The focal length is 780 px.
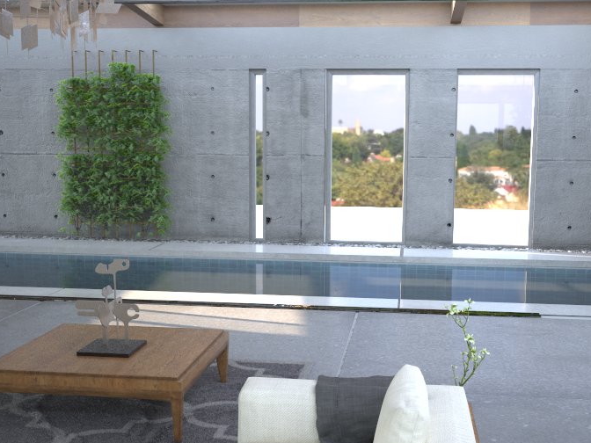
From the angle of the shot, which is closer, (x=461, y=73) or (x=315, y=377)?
(x=315, y=377)

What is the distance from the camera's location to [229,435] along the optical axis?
4054 millimetres

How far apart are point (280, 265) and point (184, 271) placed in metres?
1.21

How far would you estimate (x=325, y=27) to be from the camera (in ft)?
35.8

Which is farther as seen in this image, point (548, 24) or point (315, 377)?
point (548, 24)

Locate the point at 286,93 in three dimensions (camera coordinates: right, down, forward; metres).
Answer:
(-0.13, -1.81, 11.10)

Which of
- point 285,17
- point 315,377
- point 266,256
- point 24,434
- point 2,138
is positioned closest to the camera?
point 24,434

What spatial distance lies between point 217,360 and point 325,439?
182 cm

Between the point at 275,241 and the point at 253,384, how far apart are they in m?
8.05

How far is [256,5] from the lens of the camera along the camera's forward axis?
438 inches

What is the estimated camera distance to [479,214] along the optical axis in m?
11.0

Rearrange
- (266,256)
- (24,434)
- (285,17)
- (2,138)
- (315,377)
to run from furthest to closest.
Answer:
1. (2,138)
2. (285,17)
3. (266,256)
4. (315,377)
5. (24,434)

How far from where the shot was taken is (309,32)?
36.0 feet

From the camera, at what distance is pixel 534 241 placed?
10.8 m

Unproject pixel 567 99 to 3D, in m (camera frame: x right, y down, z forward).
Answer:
(3.70, -1.66, 10.54)

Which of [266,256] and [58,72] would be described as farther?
[58,72]

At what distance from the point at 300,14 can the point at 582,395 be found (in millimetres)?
7683

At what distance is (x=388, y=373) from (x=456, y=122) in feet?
20.9

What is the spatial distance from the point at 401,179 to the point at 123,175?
4.00 m

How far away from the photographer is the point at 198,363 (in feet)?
13.9

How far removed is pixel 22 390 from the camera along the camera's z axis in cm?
405

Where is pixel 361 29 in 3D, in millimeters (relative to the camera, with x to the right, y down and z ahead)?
(923, -2663, 10851)

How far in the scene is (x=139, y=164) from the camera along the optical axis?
1131 cm
